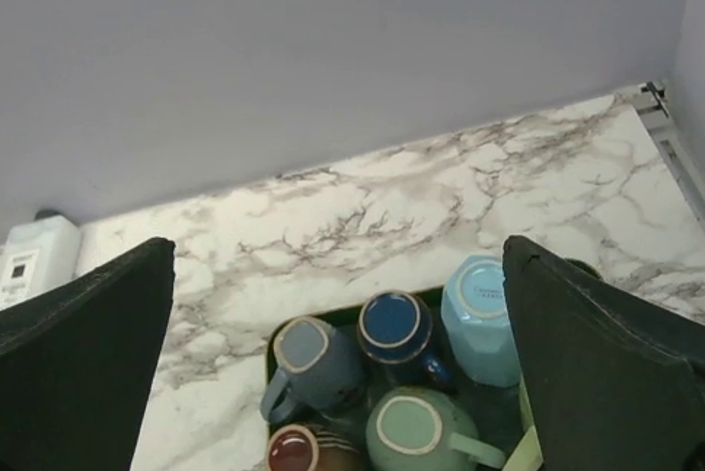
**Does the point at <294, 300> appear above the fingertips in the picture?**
Nope

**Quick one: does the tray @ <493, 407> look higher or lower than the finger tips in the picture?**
Lower

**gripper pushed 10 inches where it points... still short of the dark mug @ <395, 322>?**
Nope

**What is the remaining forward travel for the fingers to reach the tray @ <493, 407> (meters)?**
About 0.079 meters

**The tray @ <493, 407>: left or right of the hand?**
Right

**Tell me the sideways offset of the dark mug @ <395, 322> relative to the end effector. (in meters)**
Right: 0.036 meters

